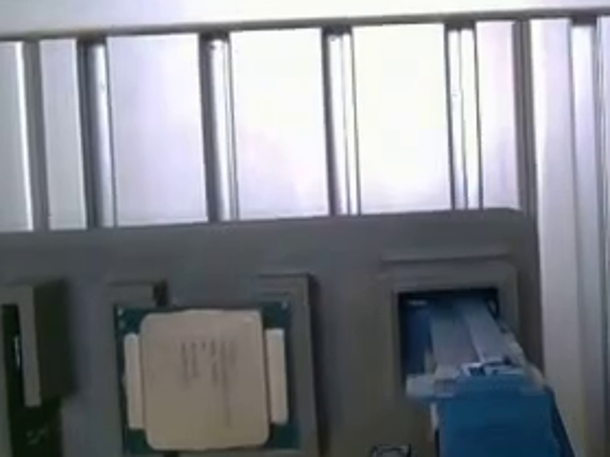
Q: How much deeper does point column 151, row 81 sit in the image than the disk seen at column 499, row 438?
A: around 169 millimetres
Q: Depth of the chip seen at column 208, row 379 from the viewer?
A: around 268 millimetres
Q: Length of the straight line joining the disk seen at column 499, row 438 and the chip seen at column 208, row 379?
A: around 161 millimetres
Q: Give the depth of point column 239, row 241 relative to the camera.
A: around 280 millimetres
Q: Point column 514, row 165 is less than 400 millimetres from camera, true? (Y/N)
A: Y
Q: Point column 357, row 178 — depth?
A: around 278 millimetres
